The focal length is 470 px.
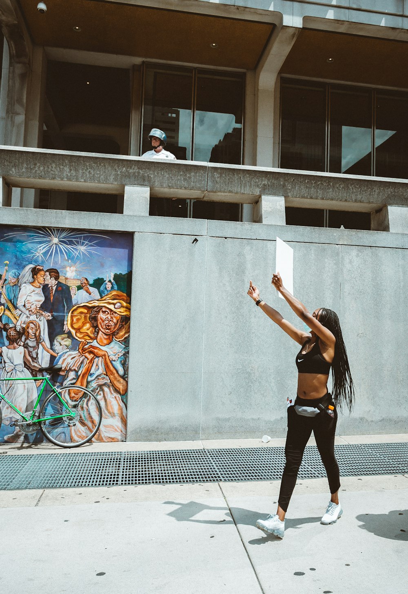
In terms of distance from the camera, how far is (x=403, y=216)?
766 centimetres

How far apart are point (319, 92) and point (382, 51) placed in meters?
1.65

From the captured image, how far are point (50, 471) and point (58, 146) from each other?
8249 mm

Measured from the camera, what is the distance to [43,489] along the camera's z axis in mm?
4805

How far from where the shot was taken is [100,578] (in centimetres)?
313

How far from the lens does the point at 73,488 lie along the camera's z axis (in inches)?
190

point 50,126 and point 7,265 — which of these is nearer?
point 7,265

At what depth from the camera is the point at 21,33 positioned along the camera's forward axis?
9.50m

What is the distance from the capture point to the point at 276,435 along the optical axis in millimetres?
6859

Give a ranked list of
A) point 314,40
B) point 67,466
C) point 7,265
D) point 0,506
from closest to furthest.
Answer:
point 0,506
point 67,466
point 7,265
point 314,40

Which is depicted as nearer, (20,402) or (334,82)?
(20,402)

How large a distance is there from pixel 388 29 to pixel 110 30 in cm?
575

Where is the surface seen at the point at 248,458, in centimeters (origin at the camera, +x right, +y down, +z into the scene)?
(56, 204, 590)

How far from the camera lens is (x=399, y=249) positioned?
746cm

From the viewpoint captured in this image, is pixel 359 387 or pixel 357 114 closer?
pixel 359 387

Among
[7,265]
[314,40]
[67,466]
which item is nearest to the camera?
[67,466]

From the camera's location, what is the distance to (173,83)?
35.7 feet

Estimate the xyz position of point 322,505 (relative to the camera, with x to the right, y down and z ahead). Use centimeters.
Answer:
(112, 198, 446)

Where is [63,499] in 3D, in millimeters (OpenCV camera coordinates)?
(-1360, 1966, 4551)

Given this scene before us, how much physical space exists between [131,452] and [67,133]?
8.29 metres

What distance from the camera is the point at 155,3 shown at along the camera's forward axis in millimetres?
9023

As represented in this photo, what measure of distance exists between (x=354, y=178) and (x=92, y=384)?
516 cm

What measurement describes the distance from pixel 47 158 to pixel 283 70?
6.85 metres
